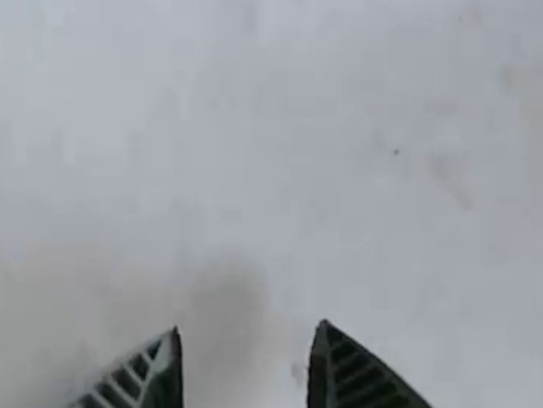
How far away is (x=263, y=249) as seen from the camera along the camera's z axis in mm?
155

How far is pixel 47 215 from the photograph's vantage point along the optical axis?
0.15 meters

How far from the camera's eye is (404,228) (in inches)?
6.25

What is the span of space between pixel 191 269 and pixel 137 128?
3.6 centimetres

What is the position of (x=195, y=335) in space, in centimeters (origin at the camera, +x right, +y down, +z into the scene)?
(-1.7, 2.9, 15.0)

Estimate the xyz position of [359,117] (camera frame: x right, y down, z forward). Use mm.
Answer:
(21, -20, 163)

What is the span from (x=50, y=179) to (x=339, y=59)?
7.4 centimetres

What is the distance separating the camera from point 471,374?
0.15 meters

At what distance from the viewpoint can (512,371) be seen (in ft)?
0.51

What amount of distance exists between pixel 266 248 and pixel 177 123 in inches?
1.42

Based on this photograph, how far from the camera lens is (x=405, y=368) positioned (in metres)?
0.15

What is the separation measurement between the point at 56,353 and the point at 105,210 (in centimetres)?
3.4

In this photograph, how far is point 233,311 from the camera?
152 millimetres

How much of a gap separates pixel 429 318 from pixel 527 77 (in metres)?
0.06

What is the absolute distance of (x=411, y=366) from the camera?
0.504ft

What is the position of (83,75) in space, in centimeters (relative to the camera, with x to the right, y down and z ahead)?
(-4.5, -3.1, 15.9)

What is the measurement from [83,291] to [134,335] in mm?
15

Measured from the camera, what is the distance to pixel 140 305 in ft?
0.49
